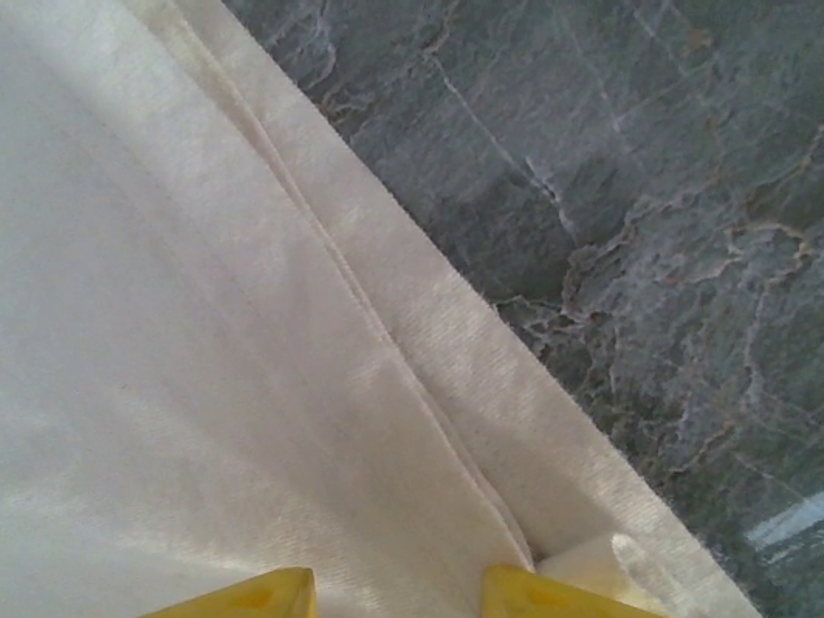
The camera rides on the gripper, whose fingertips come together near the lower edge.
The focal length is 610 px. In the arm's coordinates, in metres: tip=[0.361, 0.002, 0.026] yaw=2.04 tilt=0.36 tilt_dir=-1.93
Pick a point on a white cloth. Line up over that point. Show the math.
White cloth: at (195, 367)
Spot straight below the gripper: (411, 566)
Offset right in the image ≈ -0.039 m
Offset up in the image ≈ 0.032 m
Image right, in the arm's axes = (cos(yaw), sin(yaw)) = (cos(2.04), sin(2.04)) = (-0.452, 0.892)
Image up, in the arm's axes = (-sin(yaw), cos(yaw)) = (-0.892, -0.452)
Move = offset right × image right + offset up × image up = -0.039 × (-0.452, 0.892) + 0.032 × (-0.892, -0.452) = (-0.011, -0.049) m
Goal = tip + move = (0.361, 0.002) + (-0.011, -0.049) = (0.350, -0.047) m
Distance to move = √((-0.011)² + (-0.049)²) = 0.050 m
Lined up to begin with (within 0.02 m)? 0.050 ≥ 0.02, so no
